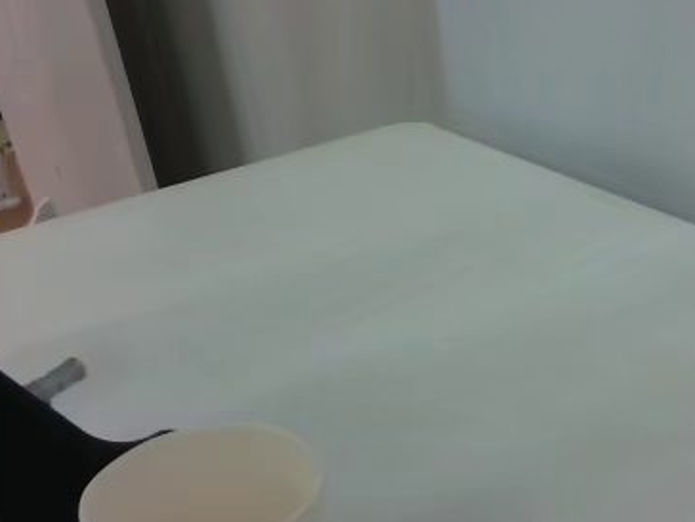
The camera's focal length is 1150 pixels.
What's the range from the camera to the spot at pixel (266, 209) (millimetres)? Number only.
828

Nearer to camera: the spot at pixel (566, 484), or the spot at pixel (694, 140)?
spot at pixel (566, 484)

How far into the scene is the spot at pixel (436, 222), counting from the camera (millimetres)? Number only.
763

Estimate how far from the lens the spot at pixel (436, 109) is. Use millimetres. Number only.
964

From where the camera stands, is the spot at pixel (125, 415) or the spot at pixel (98, 322) closer?
spot at pixel (125, 415)

I'd like to know the distance between the spot at pixel (125, 415) and the spot at pixel (436, 109). Use millimetres. Number only.
470

So how far is the spot at pixel (566, 484) from the spot at pixel (98, 322) (millimetres)? Number only.
324

